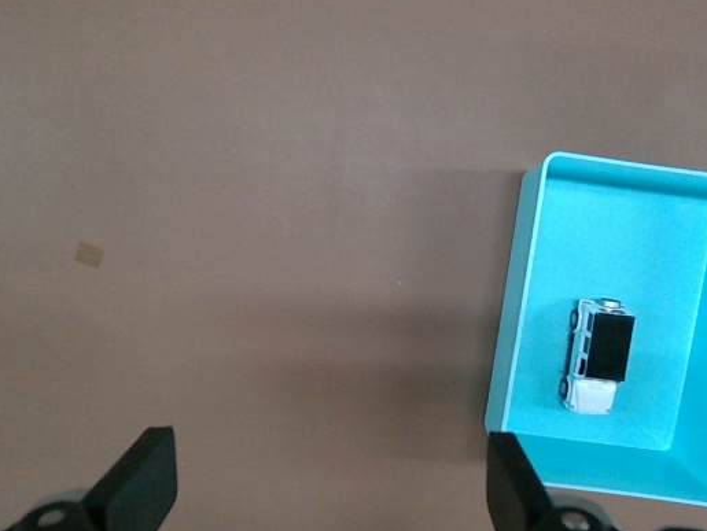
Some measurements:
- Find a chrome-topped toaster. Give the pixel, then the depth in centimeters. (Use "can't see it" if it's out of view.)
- can't see it
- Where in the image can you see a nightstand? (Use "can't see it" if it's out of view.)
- can't see it
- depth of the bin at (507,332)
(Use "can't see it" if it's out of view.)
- Approx. 54.9cm
